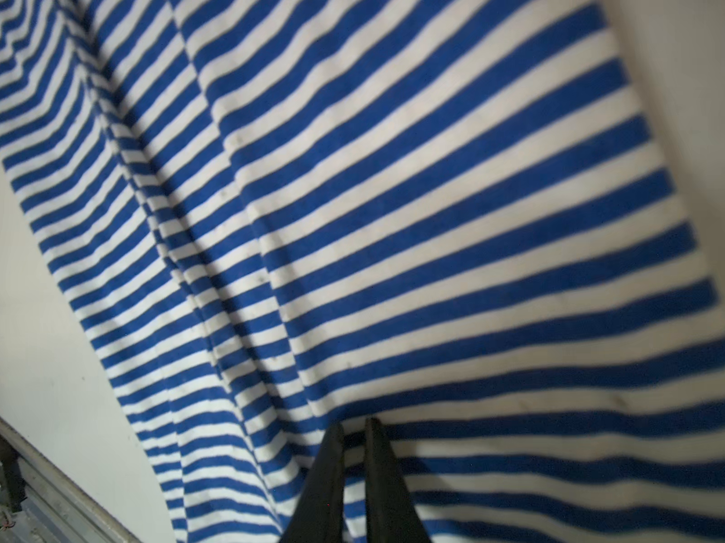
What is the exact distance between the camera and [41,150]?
12.8 cm

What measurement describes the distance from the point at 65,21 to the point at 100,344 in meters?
0.123

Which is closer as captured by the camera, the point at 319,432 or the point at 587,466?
the point at 587,466

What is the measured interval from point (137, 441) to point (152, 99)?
16.5 cm

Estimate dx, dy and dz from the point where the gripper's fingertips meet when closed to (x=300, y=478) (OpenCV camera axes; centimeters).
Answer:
(-1.9, 2.2, 1.6)

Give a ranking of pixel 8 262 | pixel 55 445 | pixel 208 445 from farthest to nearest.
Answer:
pixel 55 445
pixel 8 262
pixel 208 445

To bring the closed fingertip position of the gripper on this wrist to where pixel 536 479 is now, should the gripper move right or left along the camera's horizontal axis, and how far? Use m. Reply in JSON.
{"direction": "right", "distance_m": 0.048}

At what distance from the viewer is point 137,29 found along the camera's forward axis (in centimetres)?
9.2

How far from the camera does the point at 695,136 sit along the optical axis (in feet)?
0.173

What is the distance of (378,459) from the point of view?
0.076 m

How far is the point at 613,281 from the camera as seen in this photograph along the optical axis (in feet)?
0.204

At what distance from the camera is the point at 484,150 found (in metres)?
0.063

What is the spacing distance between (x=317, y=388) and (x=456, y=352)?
45mm

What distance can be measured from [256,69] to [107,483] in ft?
0.844

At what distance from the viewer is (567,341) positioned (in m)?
0.068

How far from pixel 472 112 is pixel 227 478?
0.151 meters

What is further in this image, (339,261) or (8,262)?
(8,262)

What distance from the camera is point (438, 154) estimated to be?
6.7 cm

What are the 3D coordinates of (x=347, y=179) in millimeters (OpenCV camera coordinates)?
(-4, -22, 77)

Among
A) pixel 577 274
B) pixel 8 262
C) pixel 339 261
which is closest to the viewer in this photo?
pixel 577 274

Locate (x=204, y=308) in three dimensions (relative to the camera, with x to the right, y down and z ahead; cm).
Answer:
(-5.5, 1.2, 10.5)

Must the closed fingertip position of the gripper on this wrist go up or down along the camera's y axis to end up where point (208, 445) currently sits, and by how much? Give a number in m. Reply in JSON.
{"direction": "down", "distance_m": 0.020}

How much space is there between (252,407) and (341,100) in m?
0.096

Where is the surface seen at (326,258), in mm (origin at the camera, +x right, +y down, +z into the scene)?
(-10, -3, 85)

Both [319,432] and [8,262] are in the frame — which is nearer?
[319,432]

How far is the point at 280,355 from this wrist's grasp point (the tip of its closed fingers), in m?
0.033

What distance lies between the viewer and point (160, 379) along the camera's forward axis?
13.5 centimetres
